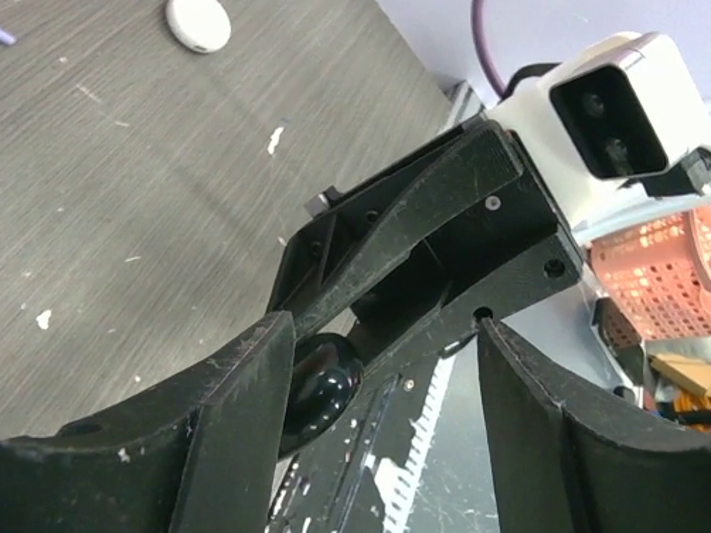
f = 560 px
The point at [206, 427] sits 7.8 centimetres from the camera.
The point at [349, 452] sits 44.8 centimetres from the camera.
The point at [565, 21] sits 65.6 centimetres from the camera.
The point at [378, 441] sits 47.2 centimetres from the camera.
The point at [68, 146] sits 35.6 centimetres from the camera.
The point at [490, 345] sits 12.2 centimetres from the camera.
